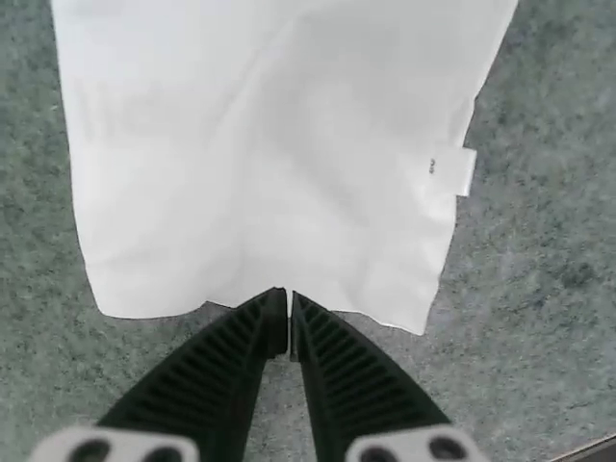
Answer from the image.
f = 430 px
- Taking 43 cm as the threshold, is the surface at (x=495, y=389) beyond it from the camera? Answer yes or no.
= No.
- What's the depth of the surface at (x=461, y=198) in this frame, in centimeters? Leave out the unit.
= 17.8
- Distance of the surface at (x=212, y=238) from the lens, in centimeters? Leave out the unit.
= 18.3
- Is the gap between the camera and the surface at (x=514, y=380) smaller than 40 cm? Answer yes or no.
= Yes.
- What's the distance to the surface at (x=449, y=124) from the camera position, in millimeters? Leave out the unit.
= 166
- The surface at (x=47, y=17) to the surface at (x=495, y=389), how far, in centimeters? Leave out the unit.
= 24.9
